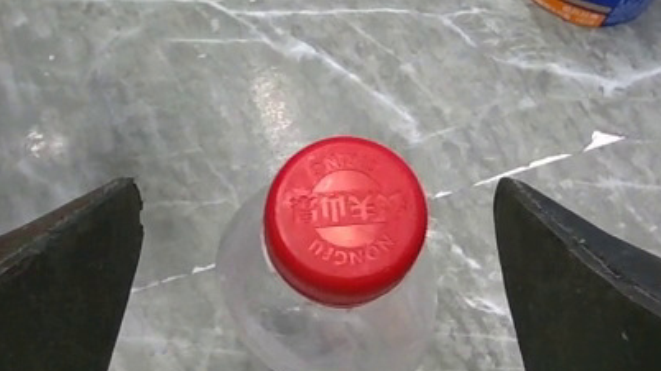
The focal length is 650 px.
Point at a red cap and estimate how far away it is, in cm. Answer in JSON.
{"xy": [346, 215], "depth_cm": 12.0}
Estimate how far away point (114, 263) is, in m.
0.131
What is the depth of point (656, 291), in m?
0.082
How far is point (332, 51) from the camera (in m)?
0.398
